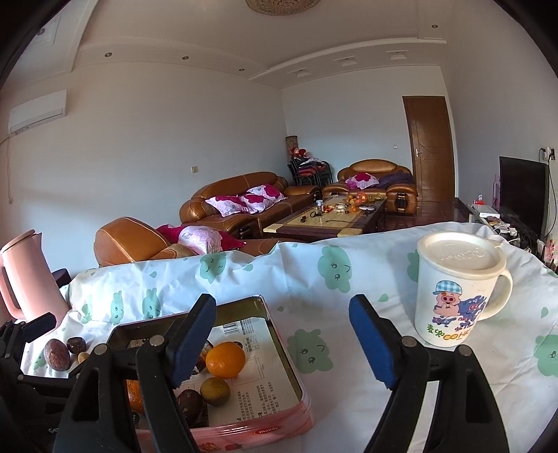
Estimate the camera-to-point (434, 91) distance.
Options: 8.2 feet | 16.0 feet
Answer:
8.2 feet
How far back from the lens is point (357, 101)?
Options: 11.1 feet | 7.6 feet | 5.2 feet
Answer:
11.1 feet
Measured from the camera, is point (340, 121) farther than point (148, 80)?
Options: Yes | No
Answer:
Yes
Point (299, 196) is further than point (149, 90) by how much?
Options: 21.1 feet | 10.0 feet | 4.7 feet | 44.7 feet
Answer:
4.7 feet
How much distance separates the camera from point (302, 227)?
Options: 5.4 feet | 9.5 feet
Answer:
5.4 feet
